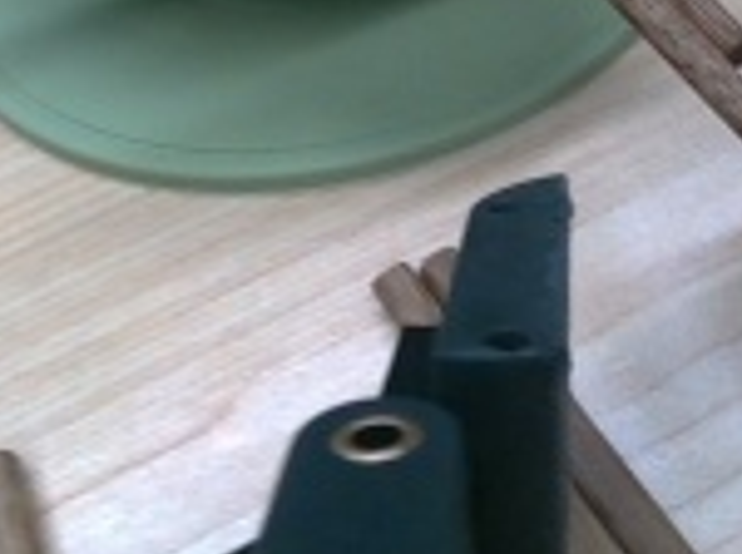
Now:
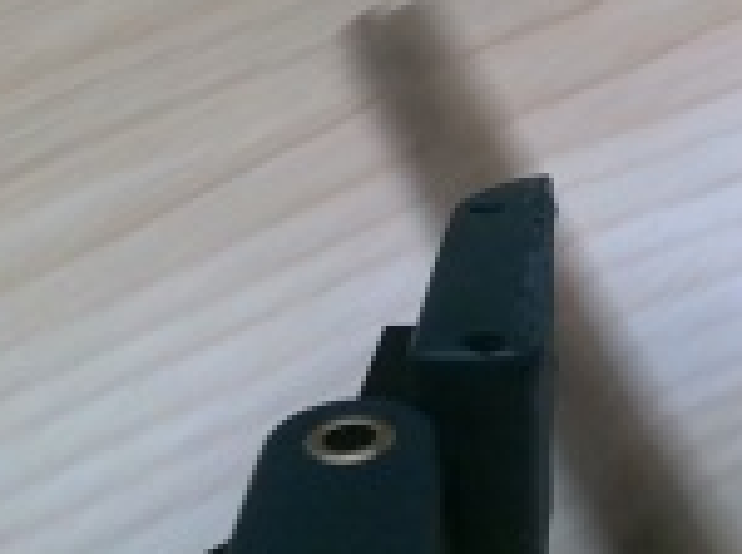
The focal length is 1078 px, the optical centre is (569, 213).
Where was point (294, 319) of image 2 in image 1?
out of view
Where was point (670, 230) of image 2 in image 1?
out of view
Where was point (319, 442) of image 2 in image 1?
on the gripper
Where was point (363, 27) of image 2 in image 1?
out of view
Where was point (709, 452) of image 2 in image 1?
out of view
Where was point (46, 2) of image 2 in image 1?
out of view
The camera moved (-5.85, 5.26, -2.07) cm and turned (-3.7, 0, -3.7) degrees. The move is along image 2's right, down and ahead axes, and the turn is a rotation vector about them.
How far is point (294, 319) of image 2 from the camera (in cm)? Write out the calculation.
Same point in image 1: out of view, so can't triangulate
Depth by eye ≈ 15.0 cm
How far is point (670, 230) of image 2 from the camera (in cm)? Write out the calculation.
Same point in image 1: out of view, so can't triangulate
Depth by eye ≈ 15.5 cm
